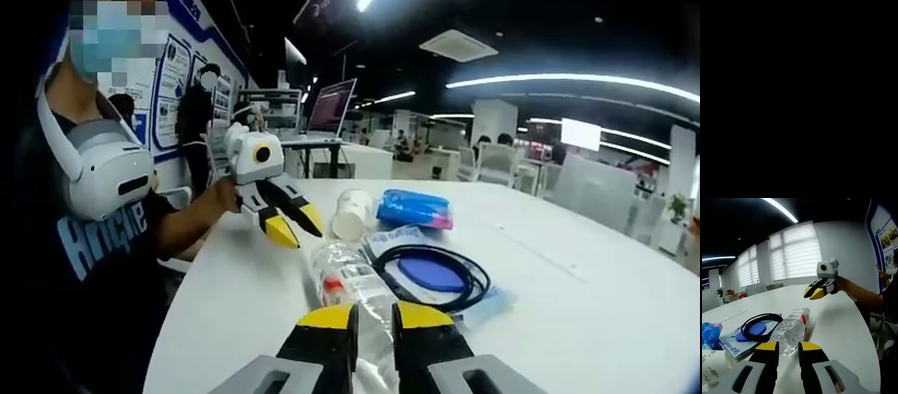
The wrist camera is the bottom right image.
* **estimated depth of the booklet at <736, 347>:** 13 cm
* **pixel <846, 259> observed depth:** 178 cm
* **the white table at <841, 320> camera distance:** 25 cm
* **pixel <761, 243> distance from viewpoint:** 262 cm
